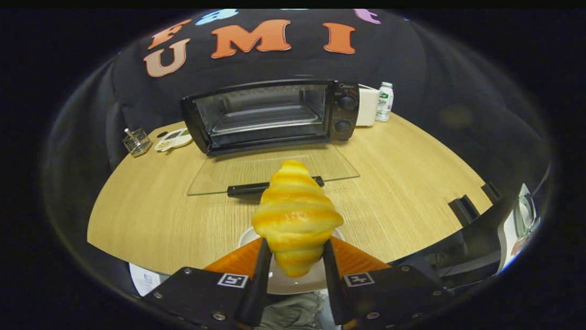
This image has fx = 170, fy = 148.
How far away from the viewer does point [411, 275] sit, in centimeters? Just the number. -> 5.4
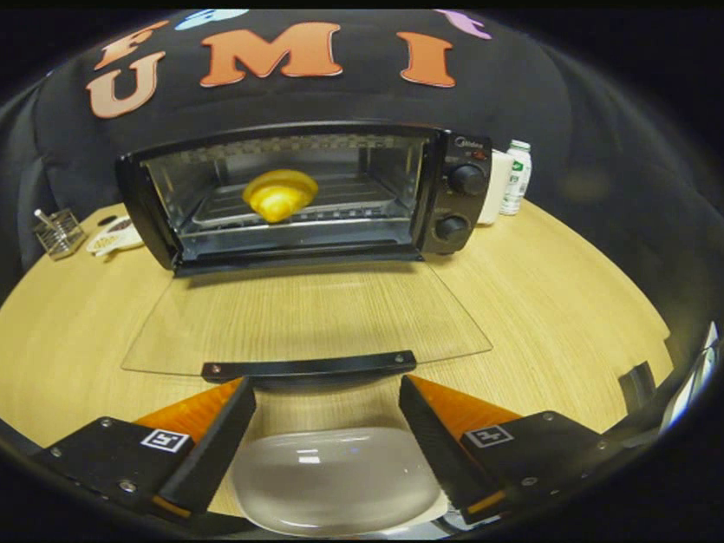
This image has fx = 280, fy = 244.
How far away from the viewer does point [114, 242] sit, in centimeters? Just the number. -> 37.4
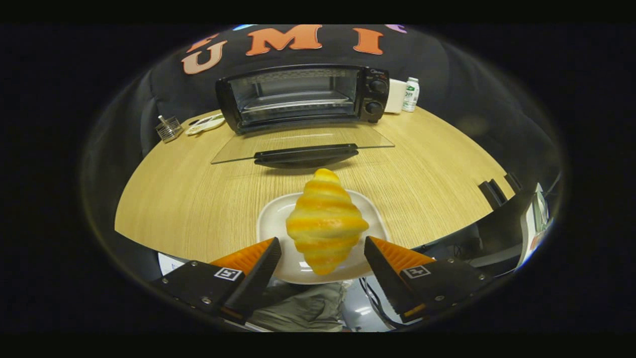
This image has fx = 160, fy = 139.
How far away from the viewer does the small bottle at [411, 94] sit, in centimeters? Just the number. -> 47.0
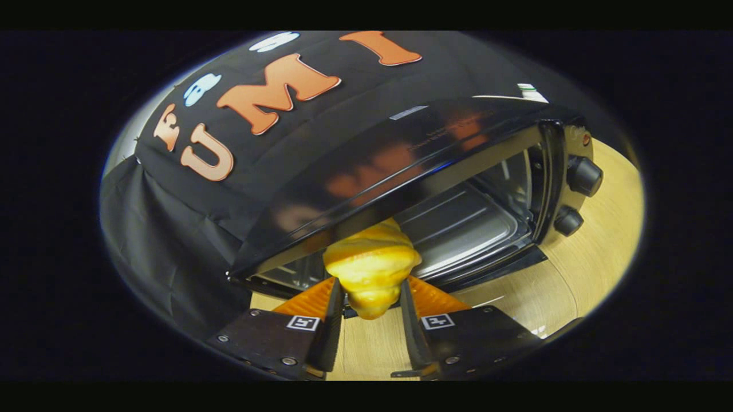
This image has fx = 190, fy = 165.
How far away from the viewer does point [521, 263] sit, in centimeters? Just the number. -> 15.7
